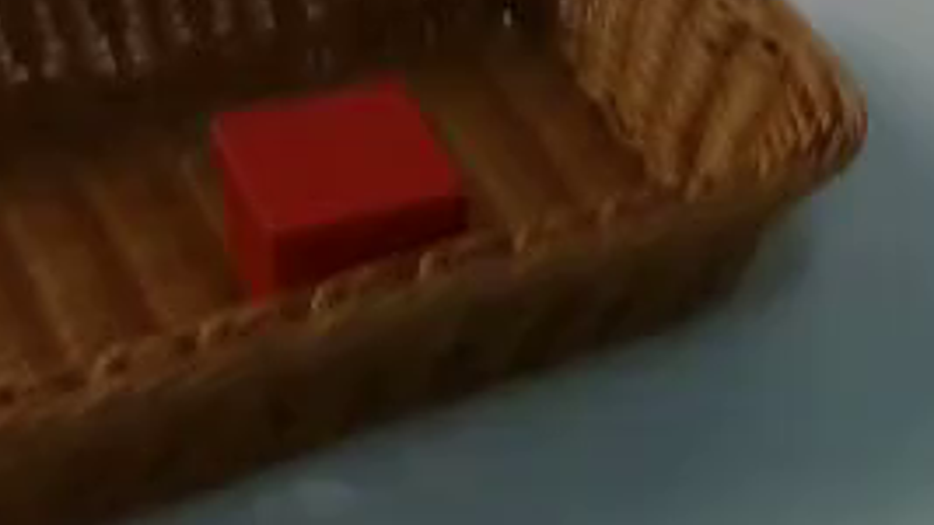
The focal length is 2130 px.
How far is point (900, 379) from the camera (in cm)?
56.3
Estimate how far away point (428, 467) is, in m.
0.532
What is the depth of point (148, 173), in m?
0.598
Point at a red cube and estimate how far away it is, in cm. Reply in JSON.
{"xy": [341, 183], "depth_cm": 55.0}
